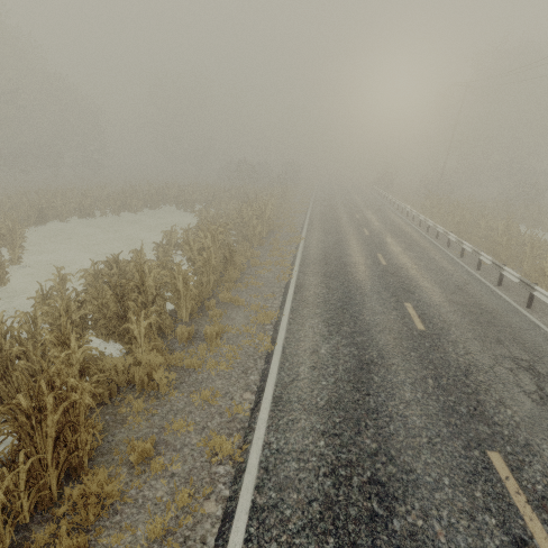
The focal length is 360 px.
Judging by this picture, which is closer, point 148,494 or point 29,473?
point 29,473

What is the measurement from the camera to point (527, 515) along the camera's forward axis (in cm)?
472

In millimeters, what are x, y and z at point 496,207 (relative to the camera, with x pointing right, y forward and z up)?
(17313, 27966, 5223)

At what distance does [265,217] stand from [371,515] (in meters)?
16.4

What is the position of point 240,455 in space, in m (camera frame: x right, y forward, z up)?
(-0.52, 5.72, -2.83)

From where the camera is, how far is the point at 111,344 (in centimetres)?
943

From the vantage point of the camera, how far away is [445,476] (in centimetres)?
524

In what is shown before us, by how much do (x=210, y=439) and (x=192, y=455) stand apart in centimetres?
40

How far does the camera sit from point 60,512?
4.27 m

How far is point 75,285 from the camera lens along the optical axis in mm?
14085

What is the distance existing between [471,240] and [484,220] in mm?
1783

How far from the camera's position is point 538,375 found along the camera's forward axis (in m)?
7.82

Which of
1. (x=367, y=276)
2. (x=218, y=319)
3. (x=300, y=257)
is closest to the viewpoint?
(x=218, y=319)

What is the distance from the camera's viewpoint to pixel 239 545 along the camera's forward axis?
14.3 ft

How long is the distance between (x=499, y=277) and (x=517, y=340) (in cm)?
526

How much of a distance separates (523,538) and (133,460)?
17.0 feet

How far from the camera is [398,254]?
1674 cm

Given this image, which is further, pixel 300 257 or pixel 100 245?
pixel 100 245

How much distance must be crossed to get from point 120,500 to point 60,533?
0.76 metres

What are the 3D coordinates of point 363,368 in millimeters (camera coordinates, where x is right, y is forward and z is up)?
(1896, 7760, -2015)

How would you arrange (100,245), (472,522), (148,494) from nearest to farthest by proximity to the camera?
(472,522), (148,494), (100,245)

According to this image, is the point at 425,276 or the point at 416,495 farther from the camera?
the point at 425,276
